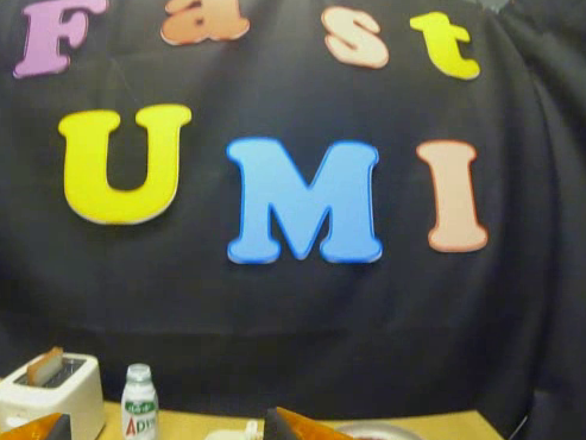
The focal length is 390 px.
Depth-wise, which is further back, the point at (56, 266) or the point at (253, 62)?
point at (253, 62)
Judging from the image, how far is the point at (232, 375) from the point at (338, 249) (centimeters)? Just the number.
39.5
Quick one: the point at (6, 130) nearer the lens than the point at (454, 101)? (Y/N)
Y
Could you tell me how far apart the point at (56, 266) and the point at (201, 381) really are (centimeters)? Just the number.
45.0
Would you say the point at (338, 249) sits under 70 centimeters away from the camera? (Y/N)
N
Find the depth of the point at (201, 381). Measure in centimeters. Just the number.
77.1
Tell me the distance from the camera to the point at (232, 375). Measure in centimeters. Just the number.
78.5
